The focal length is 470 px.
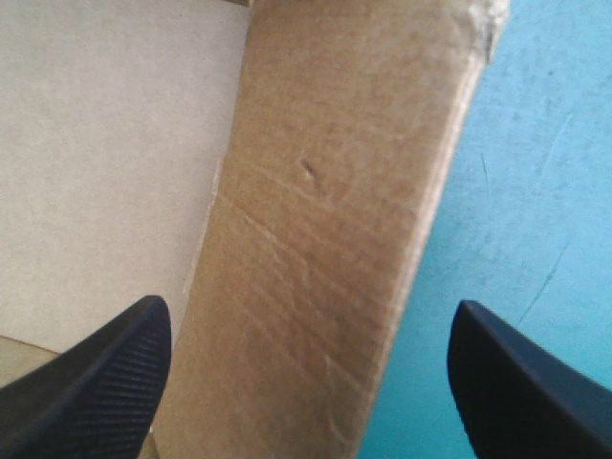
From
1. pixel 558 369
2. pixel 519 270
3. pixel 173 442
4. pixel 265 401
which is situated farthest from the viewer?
pixel 519 270

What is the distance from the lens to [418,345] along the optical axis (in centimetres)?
21.2

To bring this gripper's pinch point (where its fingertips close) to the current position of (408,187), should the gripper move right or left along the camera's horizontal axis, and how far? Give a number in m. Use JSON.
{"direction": "right", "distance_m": 0.020}

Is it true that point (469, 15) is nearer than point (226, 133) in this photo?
Yes

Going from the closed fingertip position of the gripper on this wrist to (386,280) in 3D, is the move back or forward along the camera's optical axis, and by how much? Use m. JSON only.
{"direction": "back", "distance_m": 0.022}

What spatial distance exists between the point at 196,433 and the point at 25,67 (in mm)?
168

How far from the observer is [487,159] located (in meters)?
0.195

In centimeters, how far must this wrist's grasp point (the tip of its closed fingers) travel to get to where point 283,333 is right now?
1.0

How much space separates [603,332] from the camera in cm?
20.2

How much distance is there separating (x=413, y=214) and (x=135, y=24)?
15.9 centimetres

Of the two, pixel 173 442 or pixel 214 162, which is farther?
pixel 214 162

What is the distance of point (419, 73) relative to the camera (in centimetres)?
9.8

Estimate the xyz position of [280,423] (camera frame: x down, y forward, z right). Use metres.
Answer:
(0.057, 0.126, -0.006)

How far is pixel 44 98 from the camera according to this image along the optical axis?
0.209m

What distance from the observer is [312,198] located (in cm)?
12.5

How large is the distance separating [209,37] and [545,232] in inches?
6.35

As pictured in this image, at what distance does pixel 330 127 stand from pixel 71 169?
5.69 inches

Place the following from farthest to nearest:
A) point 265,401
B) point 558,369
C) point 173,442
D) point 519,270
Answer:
point 519,270
point 173,442
point 265,401
point 558,369

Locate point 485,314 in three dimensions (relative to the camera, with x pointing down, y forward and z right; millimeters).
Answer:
(25, 110, 42)

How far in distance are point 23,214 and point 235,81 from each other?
0.383 ft

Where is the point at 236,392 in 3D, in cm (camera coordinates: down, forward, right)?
(5.7, 14.6, -2.1)

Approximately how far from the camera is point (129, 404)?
0.098 metres

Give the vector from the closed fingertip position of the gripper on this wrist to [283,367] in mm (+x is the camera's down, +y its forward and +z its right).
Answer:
(11, 5, -7)

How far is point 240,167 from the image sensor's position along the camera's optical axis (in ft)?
0.540

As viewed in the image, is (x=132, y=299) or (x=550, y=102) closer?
(x=550, y=102)

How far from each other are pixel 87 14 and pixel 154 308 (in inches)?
5.87

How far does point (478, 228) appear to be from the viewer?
20.1 centimetres
